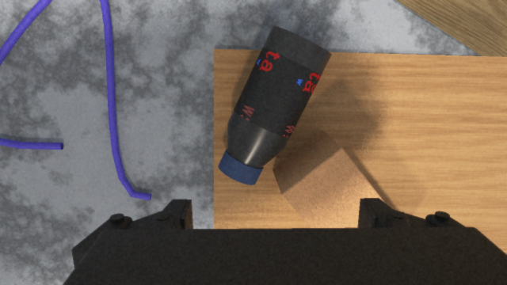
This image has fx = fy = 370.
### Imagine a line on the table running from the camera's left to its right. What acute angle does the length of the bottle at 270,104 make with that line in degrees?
65

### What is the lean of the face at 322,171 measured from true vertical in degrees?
89

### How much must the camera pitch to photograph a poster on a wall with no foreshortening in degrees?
74

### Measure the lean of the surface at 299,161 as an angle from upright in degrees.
0

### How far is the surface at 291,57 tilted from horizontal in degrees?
13

